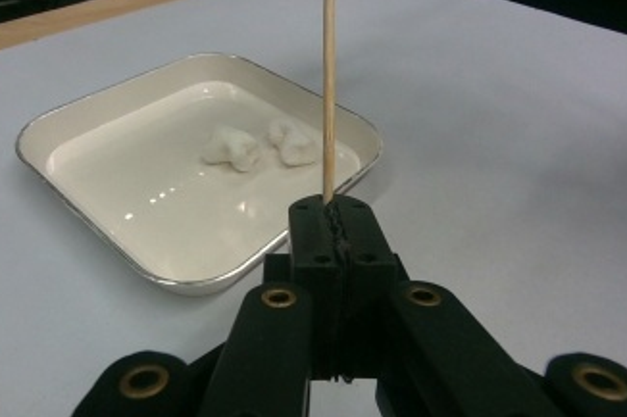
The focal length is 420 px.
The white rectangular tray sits 20 cm from the camera.
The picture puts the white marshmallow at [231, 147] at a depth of 23 cm.
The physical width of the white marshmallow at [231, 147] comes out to 3 cm.
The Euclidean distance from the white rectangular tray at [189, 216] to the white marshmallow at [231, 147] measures 5 cm.
